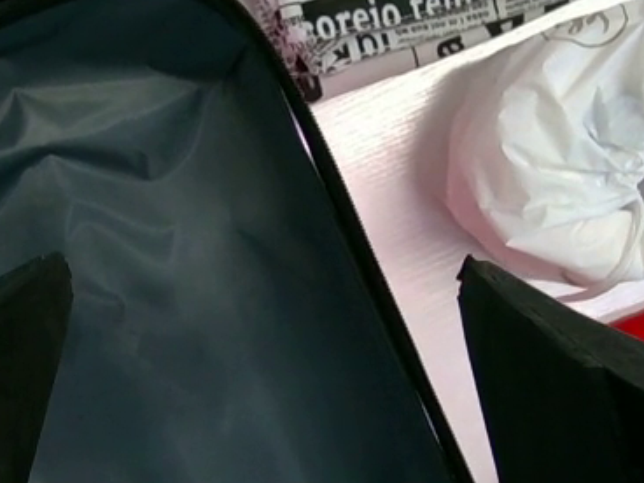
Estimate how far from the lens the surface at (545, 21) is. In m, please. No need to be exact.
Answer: Close to 0.39 metres.
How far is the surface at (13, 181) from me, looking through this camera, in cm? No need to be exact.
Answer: About 34 centimetres from the camera.
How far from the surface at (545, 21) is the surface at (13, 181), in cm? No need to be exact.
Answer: Approximately 31 centimetres.
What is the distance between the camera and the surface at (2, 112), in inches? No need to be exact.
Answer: Roughly 13 inches.
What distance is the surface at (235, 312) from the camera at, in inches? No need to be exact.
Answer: The depth is 15 inches.
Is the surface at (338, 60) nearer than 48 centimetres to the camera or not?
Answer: Yes.
